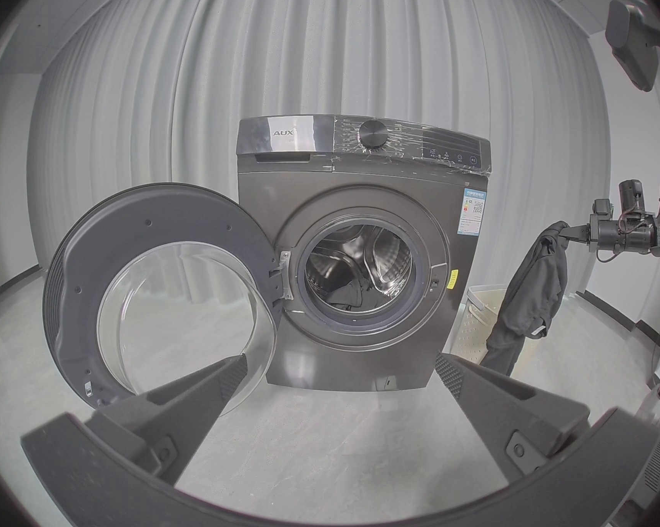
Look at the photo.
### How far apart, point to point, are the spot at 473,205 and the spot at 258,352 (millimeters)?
About 579 millimeters.

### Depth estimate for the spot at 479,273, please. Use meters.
About 1.051 meters.

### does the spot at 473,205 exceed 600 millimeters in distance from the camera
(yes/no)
No.

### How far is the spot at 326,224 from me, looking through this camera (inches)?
About 17.7 inches.

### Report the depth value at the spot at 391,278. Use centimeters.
About 81.4 centimeters.

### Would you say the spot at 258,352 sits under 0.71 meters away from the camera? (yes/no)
Yes.

